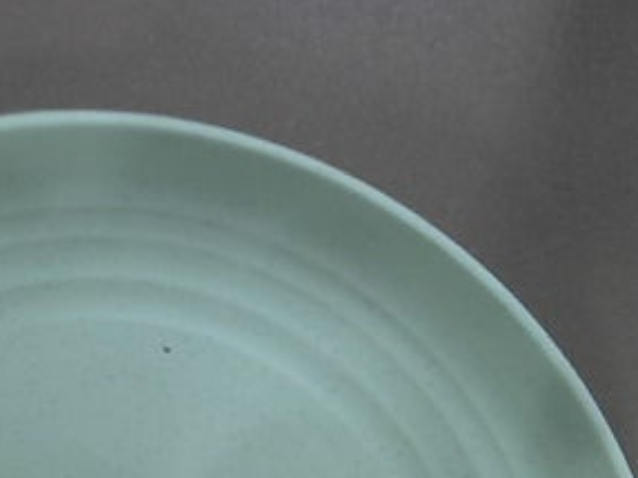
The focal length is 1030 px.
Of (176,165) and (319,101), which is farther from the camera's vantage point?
(319,101)

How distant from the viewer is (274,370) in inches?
8.69

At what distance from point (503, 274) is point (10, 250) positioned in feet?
0.357

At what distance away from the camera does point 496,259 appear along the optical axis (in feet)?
0.772

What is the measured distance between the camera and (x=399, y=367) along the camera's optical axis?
22.0cm

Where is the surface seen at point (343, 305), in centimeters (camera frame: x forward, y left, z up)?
(21.9, -0.5, -1.4)

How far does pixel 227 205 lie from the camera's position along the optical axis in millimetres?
212

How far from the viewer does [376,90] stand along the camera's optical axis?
0.233 metres

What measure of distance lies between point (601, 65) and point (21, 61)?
130 millimetres

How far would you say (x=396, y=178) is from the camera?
0.233m

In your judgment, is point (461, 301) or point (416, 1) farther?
point (416, 1)

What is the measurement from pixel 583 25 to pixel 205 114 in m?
0.087

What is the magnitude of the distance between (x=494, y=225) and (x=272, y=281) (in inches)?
2.09

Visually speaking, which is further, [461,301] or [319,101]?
[319,101]

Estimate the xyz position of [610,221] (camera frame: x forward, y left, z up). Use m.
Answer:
(0.239, -0.065, 0.004)

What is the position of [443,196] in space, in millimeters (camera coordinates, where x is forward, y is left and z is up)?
(234, -27, 9)

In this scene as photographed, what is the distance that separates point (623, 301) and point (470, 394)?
0.046 metres

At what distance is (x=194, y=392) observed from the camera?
219 millimetres

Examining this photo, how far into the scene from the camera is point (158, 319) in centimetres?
21.8

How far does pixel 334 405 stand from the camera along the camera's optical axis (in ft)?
0.728

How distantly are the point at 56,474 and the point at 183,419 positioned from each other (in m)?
0.030
